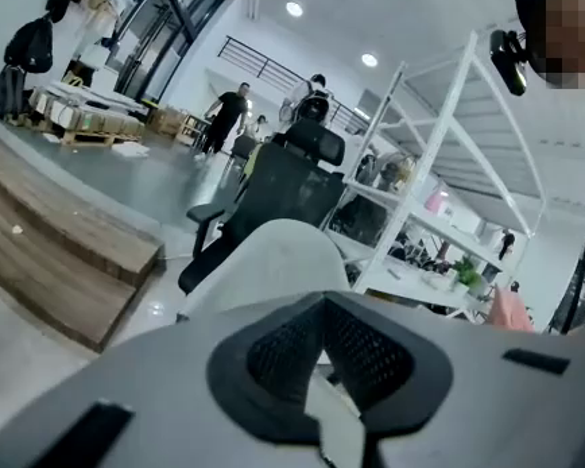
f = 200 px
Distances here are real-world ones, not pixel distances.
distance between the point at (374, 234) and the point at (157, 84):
574.1 centimeters.
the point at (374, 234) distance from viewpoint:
246.7 centimeters.
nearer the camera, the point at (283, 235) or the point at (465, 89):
The point at (283, 235).
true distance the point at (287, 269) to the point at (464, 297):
159.0 centimeters.
